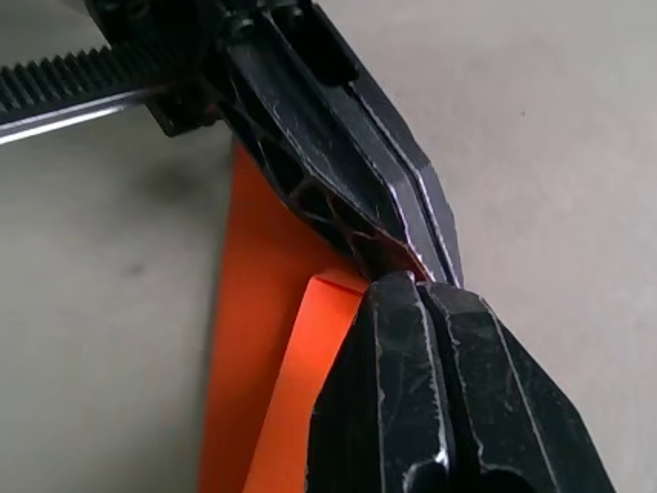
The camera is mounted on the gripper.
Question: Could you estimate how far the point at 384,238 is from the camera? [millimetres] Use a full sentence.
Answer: Measured from the camera, the point at 384,238 is 123 mm away.

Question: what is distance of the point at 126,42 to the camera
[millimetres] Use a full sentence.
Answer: The image puts the point at 126,42 at a depth of 127 mm.

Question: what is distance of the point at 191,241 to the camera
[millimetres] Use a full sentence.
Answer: The image puts the point at 191,241 at a depth of 139 mm.

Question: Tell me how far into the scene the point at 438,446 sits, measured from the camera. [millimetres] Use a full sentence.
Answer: The depth of the point at 438,446 is 59 mm.

